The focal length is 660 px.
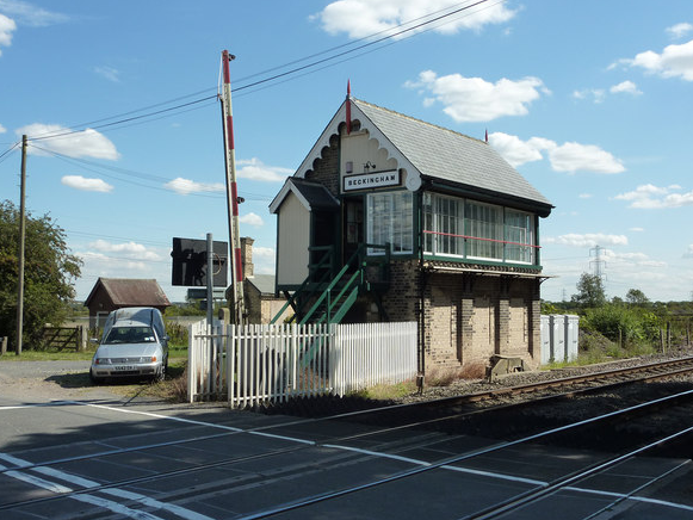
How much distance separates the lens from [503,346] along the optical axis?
21121mm

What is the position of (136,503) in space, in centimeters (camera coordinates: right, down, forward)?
(-187, 217, 591)

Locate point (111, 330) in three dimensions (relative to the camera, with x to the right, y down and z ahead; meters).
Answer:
(-6.12, 1.85, 17.29)

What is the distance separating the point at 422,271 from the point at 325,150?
208 inches

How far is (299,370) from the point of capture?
13.3 metres

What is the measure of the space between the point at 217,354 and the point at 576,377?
30.5 feet

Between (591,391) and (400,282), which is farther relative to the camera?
(400,282)

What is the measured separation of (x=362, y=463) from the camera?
7.60m

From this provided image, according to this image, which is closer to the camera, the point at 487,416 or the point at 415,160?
the point at 487,416

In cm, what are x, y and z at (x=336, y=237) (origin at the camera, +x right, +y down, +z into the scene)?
(-28, -66, 1986)

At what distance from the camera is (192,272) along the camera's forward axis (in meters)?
14.2

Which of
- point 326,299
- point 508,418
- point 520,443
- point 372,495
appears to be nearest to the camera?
point 372,495

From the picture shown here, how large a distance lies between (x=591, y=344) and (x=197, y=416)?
75.8 ft

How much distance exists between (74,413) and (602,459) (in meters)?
8.66

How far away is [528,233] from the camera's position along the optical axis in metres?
22.8

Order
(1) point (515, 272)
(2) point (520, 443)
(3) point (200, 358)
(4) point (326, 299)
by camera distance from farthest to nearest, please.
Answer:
(1) point (515, 272), (4) point (326, 299), (3) point (200, 358), (2) point (520, 443)

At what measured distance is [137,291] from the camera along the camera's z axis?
192 feet

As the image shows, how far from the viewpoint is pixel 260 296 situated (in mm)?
40462

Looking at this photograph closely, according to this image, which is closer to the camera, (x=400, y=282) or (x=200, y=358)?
(x=200, y=358)

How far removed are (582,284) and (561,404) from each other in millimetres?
65518

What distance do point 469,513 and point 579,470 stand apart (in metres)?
2.19

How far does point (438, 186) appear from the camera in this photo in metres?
18.2

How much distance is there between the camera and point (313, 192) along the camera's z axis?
19.5 m
